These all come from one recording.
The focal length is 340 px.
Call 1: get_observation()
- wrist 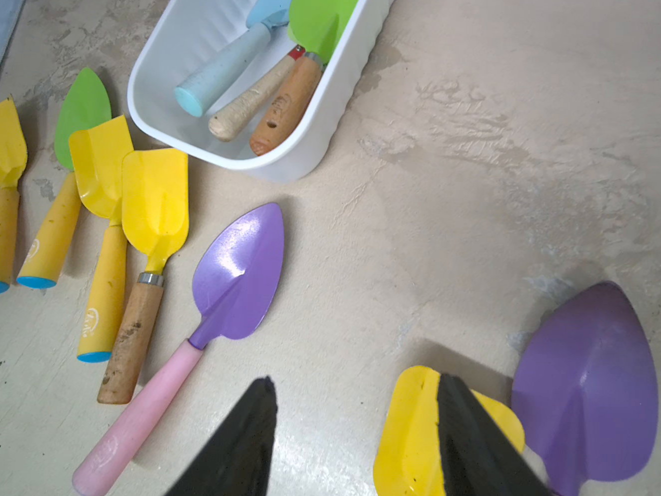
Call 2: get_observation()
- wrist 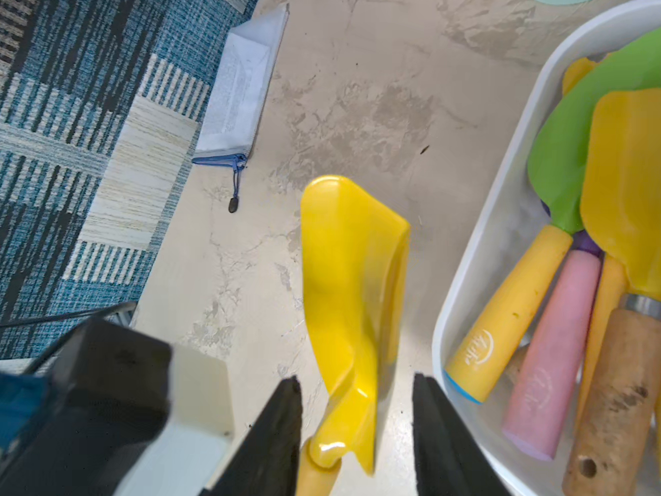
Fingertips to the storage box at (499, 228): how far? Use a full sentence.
Distance from the claw tips to the storage box at (499, 228) is estimated at 6.2 inches.
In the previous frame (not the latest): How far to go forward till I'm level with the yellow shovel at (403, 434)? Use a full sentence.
In the gripper's forward direction, the gap from the tips to the yellow shovel at (403, 434) measures 2.6 inches.
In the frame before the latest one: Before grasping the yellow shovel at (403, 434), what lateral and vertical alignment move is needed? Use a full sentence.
Before approaching the yellow shovel at (403, 434), the arm must first move 1.2 inches to the right and 4.9 inches down.
